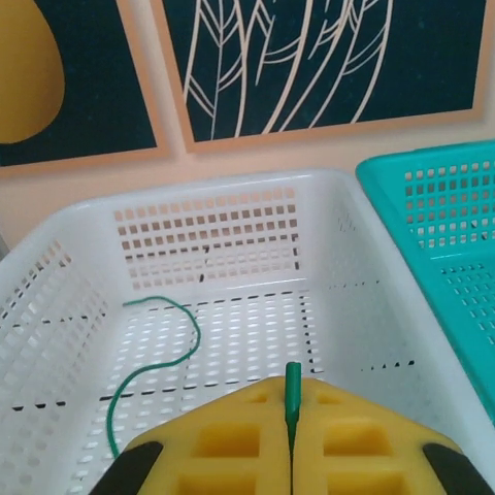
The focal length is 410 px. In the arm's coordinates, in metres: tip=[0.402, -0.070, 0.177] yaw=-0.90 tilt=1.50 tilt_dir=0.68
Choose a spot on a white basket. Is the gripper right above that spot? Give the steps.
White basket: pixel (290, 272)
Going straight down, the gripper lands: below the image
Error right in the image ~ -0.016 m
Error up in the image ~ 0.260 m
Image right, in the arm's axes = (cos(yaw), sin(yaw)) = (cos(-0.90), sin(-0.90)) = (0.622, -0.783)
Image up, in the arm's axes = (-sin(yaw), cos(yaw)) = (0.783, 0.622)
Move = error right * image right + error up * image up = -0.016 * (0.622, -0.783) + 0.260 * (0.783, 0.622) = (0.194, 0.174) m
Target = tip + move = (0.402, -0.070) + (0.194, 0.174) = (0.596, 0.104) m
Length of the move = sqrt(0.194**2 + 0.174**2) = 0.261 m
Lined up (within 0.02 m)? 0.261 >= 0.02, so no
